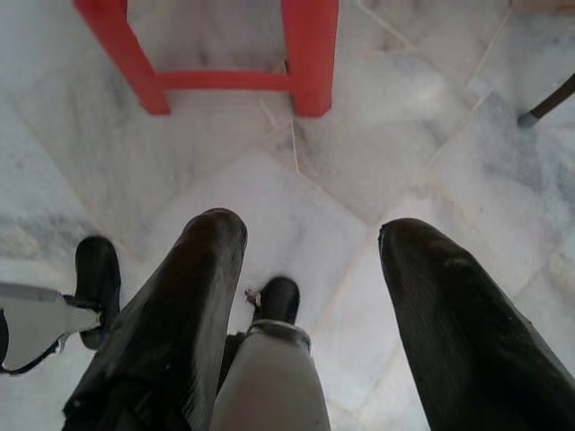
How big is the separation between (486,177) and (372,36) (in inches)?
13.31

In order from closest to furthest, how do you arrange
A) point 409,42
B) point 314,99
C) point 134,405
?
point 134,405
point 314,99
point 409,42

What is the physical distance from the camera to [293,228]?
661 millimetres

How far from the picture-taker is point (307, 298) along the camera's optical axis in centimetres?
65.6

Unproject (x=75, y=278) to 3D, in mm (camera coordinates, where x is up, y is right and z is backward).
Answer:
(-123, -385, -664)

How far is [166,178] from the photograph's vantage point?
2.189 feet

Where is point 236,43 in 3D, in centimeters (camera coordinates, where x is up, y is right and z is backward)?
(31.5, -8.9, -67.4)

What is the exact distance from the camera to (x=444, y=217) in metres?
0.663

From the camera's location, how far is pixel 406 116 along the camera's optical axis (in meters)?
0.669

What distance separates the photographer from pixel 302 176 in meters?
0.665

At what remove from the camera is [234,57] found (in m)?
0.673

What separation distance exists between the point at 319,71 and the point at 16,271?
2.116 feet

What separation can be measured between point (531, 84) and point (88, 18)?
0.732m

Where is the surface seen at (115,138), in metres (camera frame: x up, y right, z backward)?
(0.136, -0.314, -0.672)

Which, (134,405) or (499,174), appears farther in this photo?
(499,174)

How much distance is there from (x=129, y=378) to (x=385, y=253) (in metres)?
0.071

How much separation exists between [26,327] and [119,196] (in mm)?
292

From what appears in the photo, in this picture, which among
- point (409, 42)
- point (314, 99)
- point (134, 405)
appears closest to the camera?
point (134, 405)

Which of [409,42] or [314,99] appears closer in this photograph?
[314,99]

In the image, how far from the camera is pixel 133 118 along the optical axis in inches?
26.50

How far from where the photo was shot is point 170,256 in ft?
0.323

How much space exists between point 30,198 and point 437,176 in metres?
0.755
